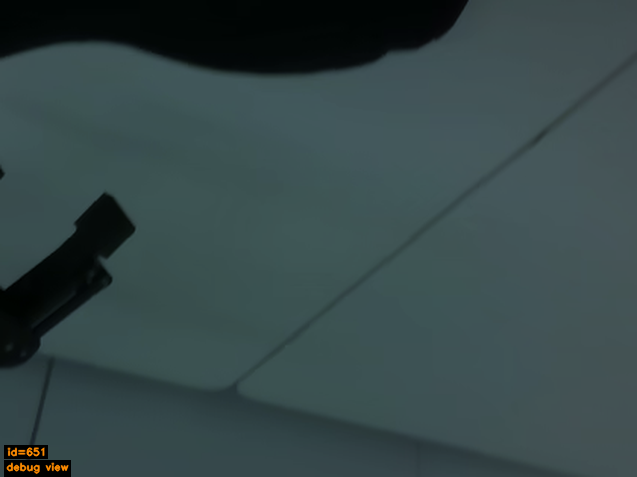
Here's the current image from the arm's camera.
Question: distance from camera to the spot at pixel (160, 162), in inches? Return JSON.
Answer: {"result_in": 21.5}

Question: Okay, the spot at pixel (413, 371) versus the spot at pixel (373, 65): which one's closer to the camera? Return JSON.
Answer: {"result": "spot at pixel (373, 65)"}

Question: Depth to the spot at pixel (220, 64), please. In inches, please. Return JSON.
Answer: {"result_in": 17.0}

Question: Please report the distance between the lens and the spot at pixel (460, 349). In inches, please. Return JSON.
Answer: {"result_in": 29.6}

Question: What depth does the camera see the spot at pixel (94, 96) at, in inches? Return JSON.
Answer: {"result_in": 19.5}

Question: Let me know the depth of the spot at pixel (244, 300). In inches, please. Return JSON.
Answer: {"result_in": 27.7}

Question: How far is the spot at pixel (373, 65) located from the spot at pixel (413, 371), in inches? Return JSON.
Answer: {"result_in": 15.9}

